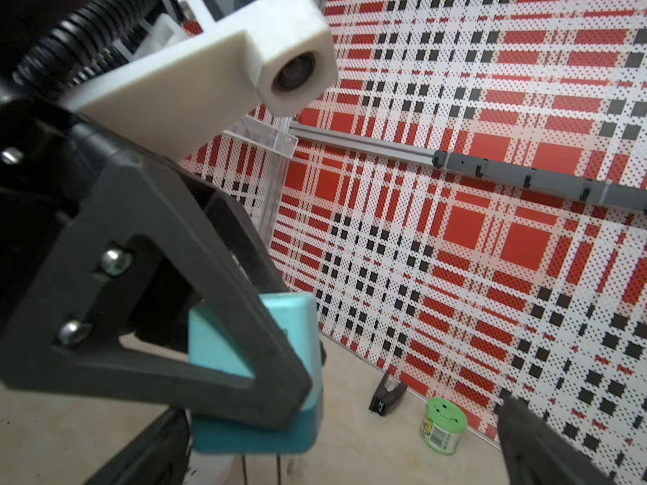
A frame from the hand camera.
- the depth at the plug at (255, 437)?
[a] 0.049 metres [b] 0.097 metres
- b
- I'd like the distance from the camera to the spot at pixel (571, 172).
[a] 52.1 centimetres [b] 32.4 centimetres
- a
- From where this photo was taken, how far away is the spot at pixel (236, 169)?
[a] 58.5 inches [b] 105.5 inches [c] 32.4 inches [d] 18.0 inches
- c
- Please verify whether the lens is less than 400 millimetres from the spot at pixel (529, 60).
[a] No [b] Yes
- a
